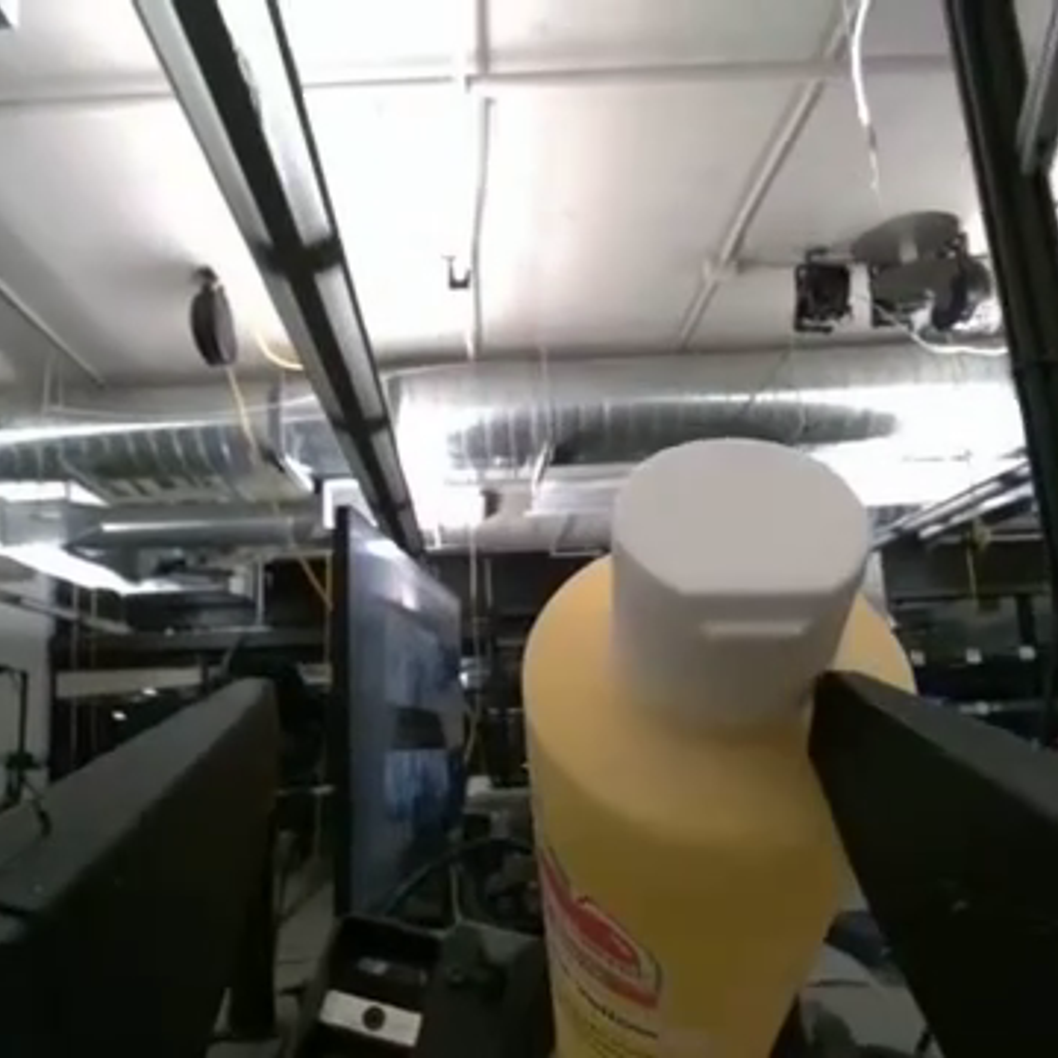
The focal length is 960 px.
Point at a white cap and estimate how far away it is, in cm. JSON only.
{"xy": [742, 518], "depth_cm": 10.1}
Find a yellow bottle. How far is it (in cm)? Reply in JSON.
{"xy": [689, 636], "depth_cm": 9.9}
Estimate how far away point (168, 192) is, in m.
2.92
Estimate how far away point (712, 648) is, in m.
0.10
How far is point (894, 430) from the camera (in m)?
4.01
